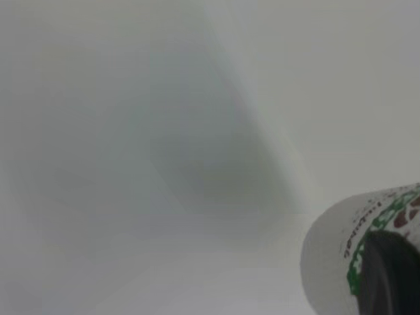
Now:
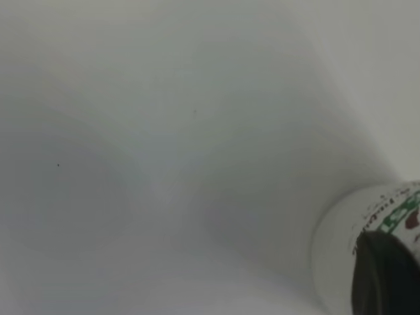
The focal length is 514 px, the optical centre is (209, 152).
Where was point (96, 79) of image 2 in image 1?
[38, 130]
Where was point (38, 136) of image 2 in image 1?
out of view
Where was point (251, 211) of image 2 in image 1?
[150, 218]
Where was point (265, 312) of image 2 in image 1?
[160, 288]
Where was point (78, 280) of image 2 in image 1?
[27, 267]
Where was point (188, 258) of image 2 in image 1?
[104, 251]
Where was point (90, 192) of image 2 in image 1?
[35, 207]
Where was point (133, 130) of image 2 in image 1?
[64, 164]
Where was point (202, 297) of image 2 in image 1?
[114, 278]
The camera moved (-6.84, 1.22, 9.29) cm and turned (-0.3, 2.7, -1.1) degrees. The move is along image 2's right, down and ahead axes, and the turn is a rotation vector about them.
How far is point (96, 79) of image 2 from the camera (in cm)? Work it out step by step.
In image 1: (38, 130)
Lens distortion: small
Corrected for the turn = (38, 130) rotated by (0.3, -2.7, 1.1) degrees = (11, 123)
Parallax in x = 11 - 96 = -85 px
Pixels from centre = 11 - 209 = -198 px
Depth = (focal length · move right - pixels from centre · move ahead) / parallax = (514 · (-6.84) - (-198) · 9.29) / (-85) = (-3515.76 - (-1839.42)) / (-85) = -1676.34 / (-85) = 19.7 cm
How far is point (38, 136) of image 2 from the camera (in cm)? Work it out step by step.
In image 1: out of view, so can't triangulate
Estimated depth ≈ 19.6 cm
